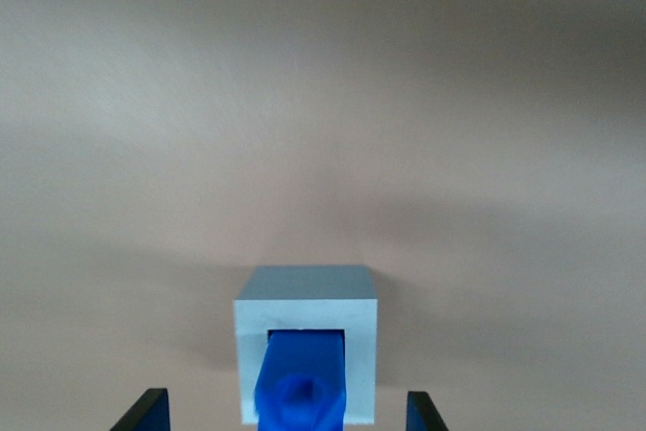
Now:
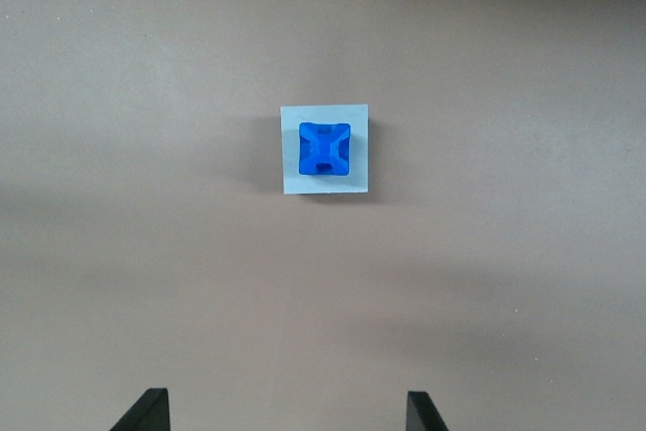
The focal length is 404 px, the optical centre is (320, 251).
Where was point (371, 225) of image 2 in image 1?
[378, 413]
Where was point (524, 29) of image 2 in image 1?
[617, 150]
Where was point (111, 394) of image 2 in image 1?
out of view
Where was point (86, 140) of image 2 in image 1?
out of view
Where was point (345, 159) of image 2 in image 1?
[340, 391]
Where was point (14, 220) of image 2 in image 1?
out of view
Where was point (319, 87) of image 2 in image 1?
[304, 227]
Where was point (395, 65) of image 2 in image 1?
[420, 198]
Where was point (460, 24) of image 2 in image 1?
[520, 141]
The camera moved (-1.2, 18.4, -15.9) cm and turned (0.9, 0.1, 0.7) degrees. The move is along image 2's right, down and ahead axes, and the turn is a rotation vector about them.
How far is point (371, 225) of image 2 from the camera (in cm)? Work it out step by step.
Match in image 1: (378, 413)
Lens distortion: small
Without the rotation = (378, 413) rotated by (-0.9, -0.1, -0.7) degrees = (380, 420)
Disparity in y = 420 − 225 = 195 px
Pixels from centre = 420 − 251 = 169 px
Depth = (focal length × move down − pixels from centre × move ahead) / disparity = (404 × 18.4 − 169 × (-15.9)) / 195 = (7433.6 − (-2687.1)) / 195 = 10120.7 / 195 = 51.9 cm
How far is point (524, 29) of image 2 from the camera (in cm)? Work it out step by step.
Match in image 1: (617, 150)
Lens distortion: small
Without the rotation = (617, 150) rotated by (-0.9, -0.1, -0.7) degrees = (614, 153)
Disparity in y = 153 − 29 = 124 px
Pixels from centre = 153 − 251 = -98 px
Depth = (focal length × move down − pixels from centre × move ahead) / disparity = (404 × 18.4 − (-98) × (-15.9)) / 124 = (7433.6 − 1558.2) / 124 = 5875.4 / 124 = 47.4 cm
